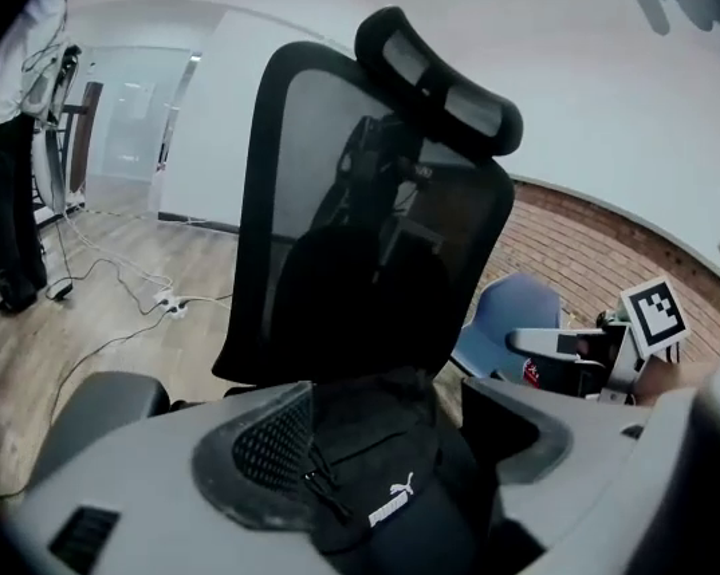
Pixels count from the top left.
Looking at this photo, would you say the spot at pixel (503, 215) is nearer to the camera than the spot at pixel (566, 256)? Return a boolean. true
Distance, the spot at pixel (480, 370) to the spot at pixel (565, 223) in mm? Just about 1095 millimetres.
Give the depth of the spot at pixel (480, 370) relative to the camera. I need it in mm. 741 millimetres.
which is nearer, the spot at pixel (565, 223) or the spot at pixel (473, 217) Closer: the spot at pixel (473, 217)
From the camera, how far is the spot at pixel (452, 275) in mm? Roughly 377 millimetres from the viewpoint.
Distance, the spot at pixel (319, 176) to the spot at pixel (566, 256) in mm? Just about 1439 millimetres.
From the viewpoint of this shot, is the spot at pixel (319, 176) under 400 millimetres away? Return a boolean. true
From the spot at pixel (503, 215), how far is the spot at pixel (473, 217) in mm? approx 97 millimetres
